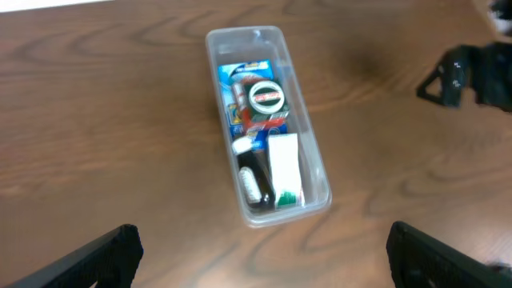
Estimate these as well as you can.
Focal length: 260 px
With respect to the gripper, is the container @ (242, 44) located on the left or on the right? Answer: Left.
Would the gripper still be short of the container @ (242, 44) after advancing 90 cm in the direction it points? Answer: No.
